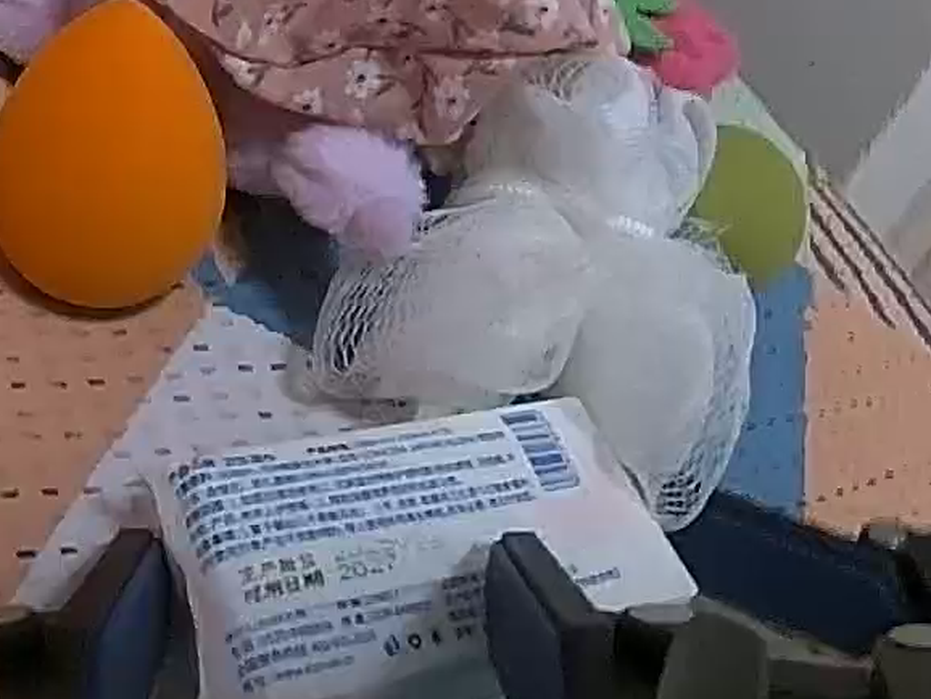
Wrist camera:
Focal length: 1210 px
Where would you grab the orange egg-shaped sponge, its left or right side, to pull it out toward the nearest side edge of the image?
left
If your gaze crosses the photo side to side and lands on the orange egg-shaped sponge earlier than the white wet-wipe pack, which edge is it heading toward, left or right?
right
